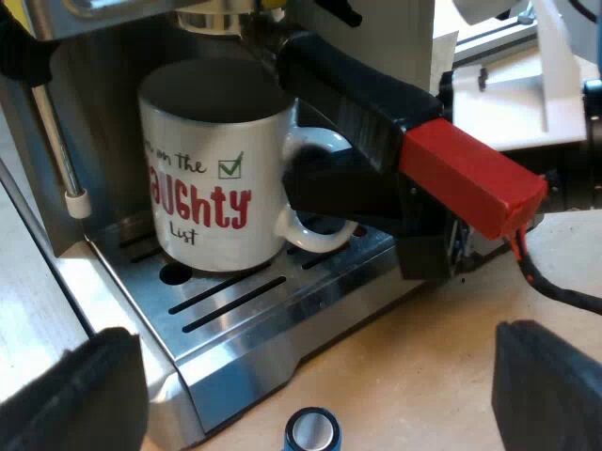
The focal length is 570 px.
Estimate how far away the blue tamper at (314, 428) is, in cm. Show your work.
True size ≈ 2.4 cm
Opposite edges: (285, 428), (340, 428)
Size in the image = 340 - 285 = 55 px
Depth = focal length * true size / size in the image = 570 * 2.4 / 55 = 24.9 cm
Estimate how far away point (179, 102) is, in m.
0.301
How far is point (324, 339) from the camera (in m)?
0.338
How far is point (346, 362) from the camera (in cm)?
35.6
